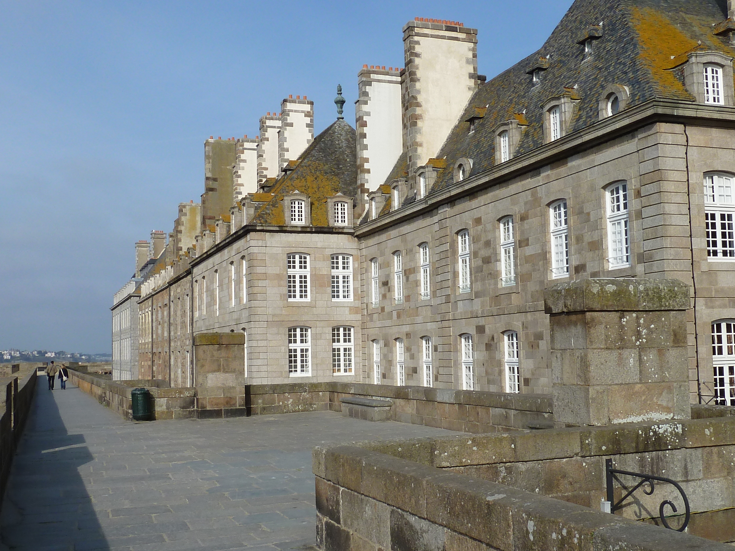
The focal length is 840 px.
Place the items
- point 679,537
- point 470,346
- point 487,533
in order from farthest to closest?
point 470,346
point 487,533
point 679,537

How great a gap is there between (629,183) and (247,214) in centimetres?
2060

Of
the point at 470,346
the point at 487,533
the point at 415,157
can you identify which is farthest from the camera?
the point at 415,157

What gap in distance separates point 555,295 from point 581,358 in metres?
0.80

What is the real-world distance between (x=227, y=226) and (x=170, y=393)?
2166 cm

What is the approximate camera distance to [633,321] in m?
8.78

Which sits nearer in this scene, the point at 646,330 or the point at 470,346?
the point at 646,330

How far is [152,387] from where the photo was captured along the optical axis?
28.0m

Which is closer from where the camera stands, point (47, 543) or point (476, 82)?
point (47, 543)

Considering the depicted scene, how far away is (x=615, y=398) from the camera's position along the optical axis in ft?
28.3

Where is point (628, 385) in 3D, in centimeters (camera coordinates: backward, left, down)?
(-871, -272, 114)

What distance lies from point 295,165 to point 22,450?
24.7m

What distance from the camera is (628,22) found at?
24.0 metres

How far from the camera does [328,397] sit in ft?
77.3

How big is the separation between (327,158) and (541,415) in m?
27.6

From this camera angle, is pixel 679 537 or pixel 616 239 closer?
pixel 679 537

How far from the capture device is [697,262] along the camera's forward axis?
20.1m

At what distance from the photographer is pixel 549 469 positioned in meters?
7.31

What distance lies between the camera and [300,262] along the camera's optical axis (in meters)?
36.3

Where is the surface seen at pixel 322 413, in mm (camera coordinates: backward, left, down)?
(-22529, 1210, 3708)

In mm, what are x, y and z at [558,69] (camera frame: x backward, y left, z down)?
(-26804, -6110, -6569)

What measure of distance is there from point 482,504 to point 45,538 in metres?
5.14

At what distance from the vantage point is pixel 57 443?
661 inches
